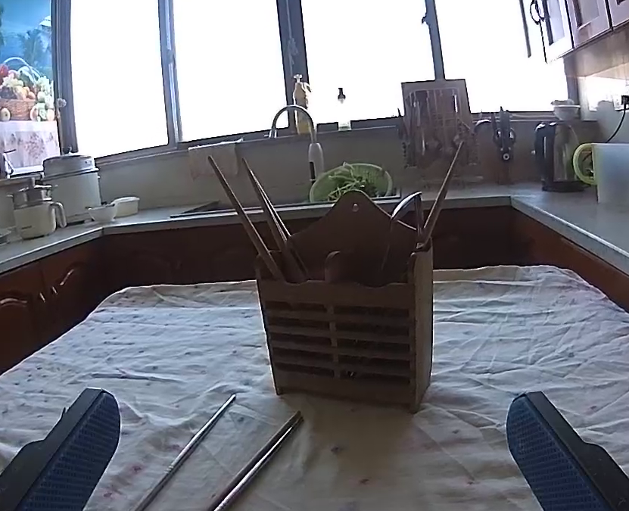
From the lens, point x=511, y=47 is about 188.4 centimeters away.
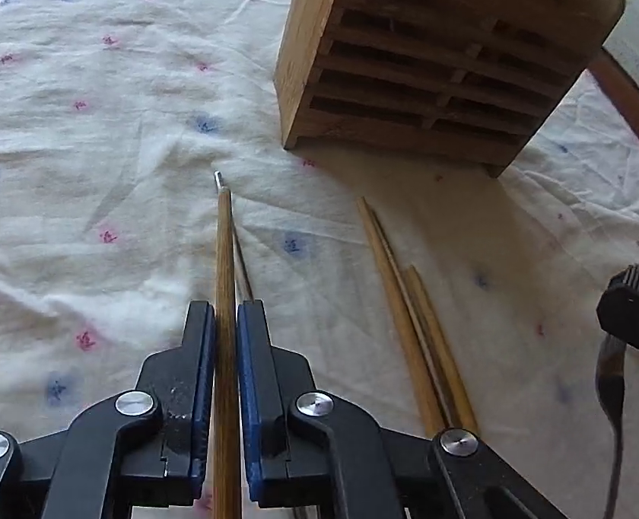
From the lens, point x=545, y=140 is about 32.0 centimeters away.
